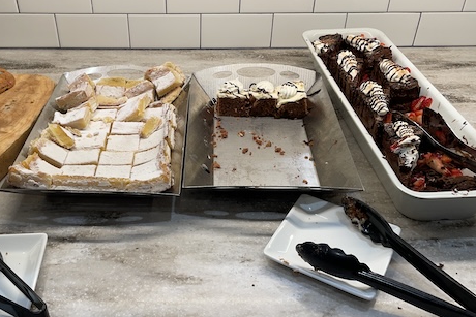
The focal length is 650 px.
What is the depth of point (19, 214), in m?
0.910
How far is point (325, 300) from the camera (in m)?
0.788
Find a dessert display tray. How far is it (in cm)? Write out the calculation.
Pixel: (379, 162)
Edge pixels: (323, 30), (470, 216)
Span in pixels = √((470 − 323)² + (216 − 30)²) = 237 px
Real span ≈ 32.5 cm
Distance from the camera = focal length × real span / span in pixels = 650 × 32.5 / 237 = 89.1 cm
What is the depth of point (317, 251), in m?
0.783
